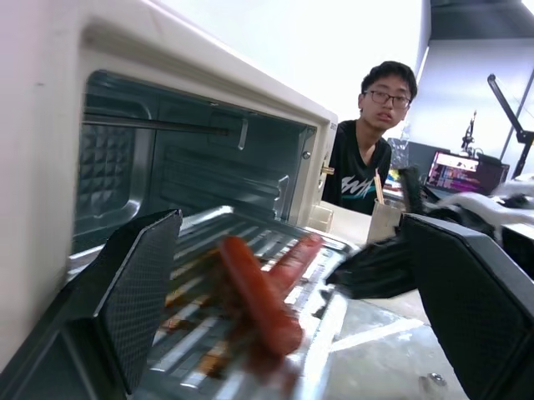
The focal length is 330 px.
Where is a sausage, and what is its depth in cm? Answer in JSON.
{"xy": [286, 272], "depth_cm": 24.0}
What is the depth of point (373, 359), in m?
0.30
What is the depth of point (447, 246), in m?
0.08
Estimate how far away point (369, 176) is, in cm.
117.8
